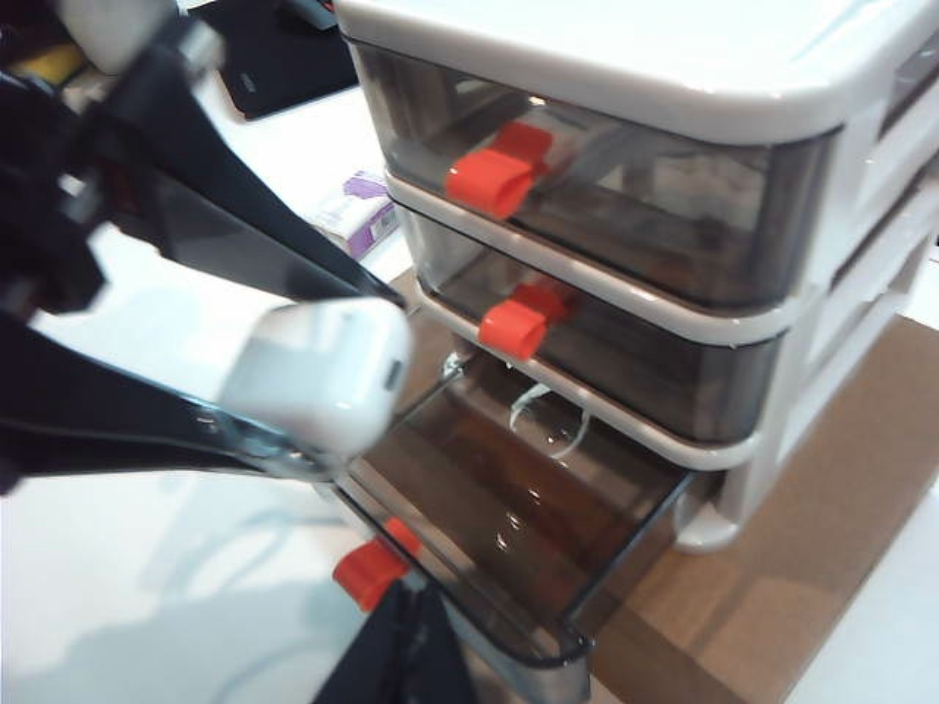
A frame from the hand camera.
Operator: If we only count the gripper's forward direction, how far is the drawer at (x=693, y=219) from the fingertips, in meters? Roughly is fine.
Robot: 0.07 meters.
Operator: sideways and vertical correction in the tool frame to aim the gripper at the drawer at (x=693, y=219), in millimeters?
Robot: 51 millimeters to the right and 33 millimeters up.
